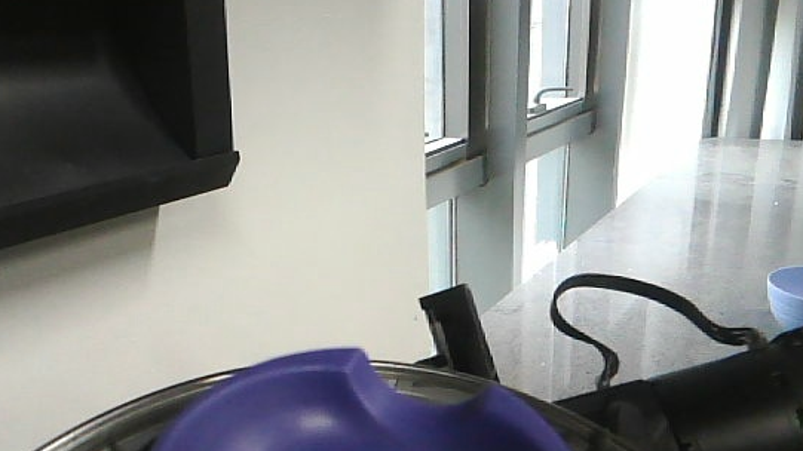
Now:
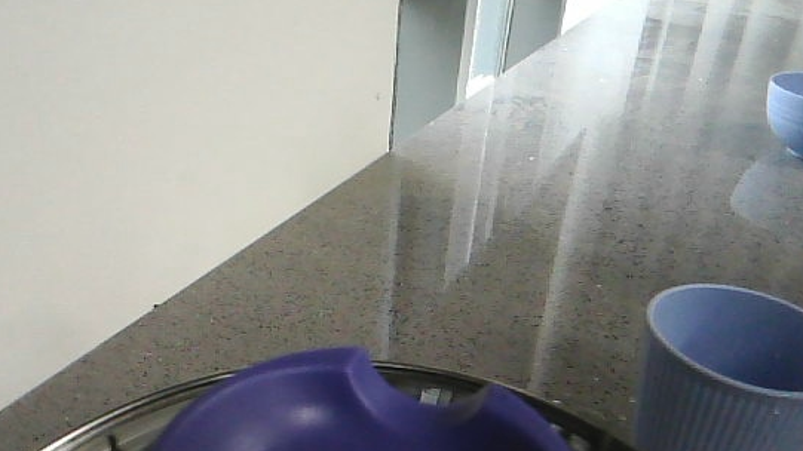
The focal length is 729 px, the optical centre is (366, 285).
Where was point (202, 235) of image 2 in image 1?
out of view
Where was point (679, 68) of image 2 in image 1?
[704, 254]
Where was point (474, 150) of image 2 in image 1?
[504, 355]
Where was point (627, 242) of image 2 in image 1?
hidden
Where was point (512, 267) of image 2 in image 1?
out of view
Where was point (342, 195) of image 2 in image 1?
hidden
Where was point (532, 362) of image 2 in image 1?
out of view
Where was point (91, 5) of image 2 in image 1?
[189, 320]
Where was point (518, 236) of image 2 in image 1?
hidden
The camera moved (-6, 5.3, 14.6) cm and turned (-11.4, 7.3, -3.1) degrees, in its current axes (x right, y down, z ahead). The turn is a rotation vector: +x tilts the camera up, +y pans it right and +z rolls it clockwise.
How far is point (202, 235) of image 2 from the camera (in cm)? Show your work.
In image 1: out of view, so can't triangulate
Depth ≈ 51.8 cm
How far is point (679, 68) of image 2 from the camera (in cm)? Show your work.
In image 1: (704, 254)
Lens distortion: small
Corrected for the turn = (704, 254) rotated by (11.4, -7.3, 3.1) degrees = (609, 126)
Shift in x = 609 - 679 = -70 px
Pixels from centre = 609 - 366 = 243 px
Depth = (focal length · move right - pixels from centre · move ahead) / shift = (729 · (-6) - 243 · 14.6) / (-70) = (-4374 - 3547.8) / (-70) = -7921.8 / (-70) = 113.2 cm
